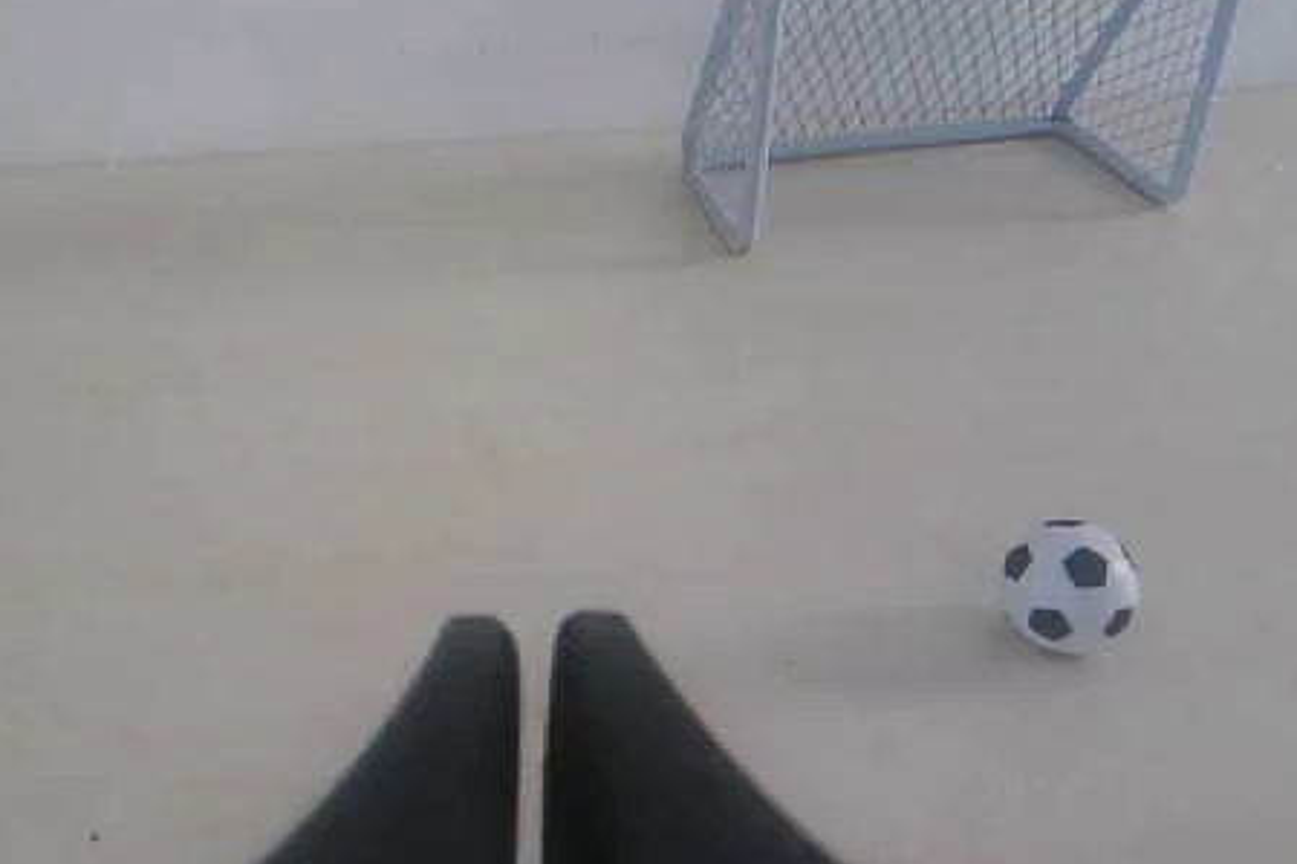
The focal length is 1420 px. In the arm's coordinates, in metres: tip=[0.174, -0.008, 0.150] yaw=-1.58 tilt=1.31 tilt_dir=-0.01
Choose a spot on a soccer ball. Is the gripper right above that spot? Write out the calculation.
Soccer ball: at (1067, 588)
Where the gripper would land: below the image
Gap right in the image ≈ 0.135 m
Gap up in the image ≈ 0.195 m
Image right, in the arm's axes = (cos(yaw), sin(yaw)) = (cos(-1.58), sin(-1.58)) = (-0.009, -1.000)
Image up, in the arm's axes = (-sin(yaw), cos(yaw)) = (1.000, -0.009)
Move = gap right · image right + gap up · image up = 0.135 · (-0.009, -1.000) + 0.195 · (1.000, -0.009) = (0.194, -0.137) m
New position = tip + move = (0.174, -0.008) + (0.194, -0.137) = (0.368, -0.145) m
Distance to move = √(0.194² + (-0.137)²) = 0.237 m
Lined up (within 0.02 m)? 0.237 ≥ 0.02, so no
